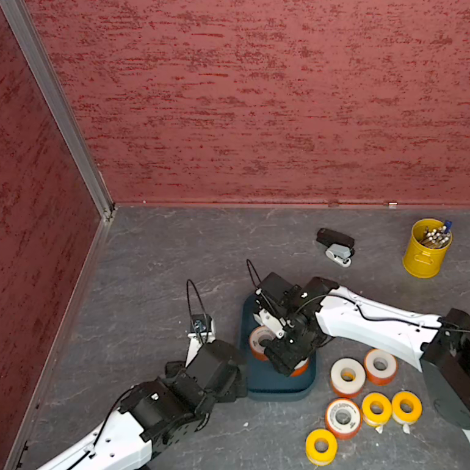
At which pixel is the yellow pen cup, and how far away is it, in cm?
(430, 239), 94.4 cm
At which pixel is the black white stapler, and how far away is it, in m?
(339, 249), 1.098 m
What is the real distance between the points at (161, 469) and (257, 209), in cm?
68.3
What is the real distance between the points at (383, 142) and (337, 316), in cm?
61.3
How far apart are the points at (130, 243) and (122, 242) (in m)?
0.029
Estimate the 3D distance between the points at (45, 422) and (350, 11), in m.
0.998
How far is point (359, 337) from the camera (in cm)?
62.7
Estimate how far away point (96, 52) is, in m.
0.927
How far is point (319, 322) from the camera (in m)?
0.656
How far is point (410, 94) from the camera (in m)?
0.996
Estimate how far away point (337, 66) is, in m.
0.944
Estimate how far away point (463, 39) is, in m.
0.904
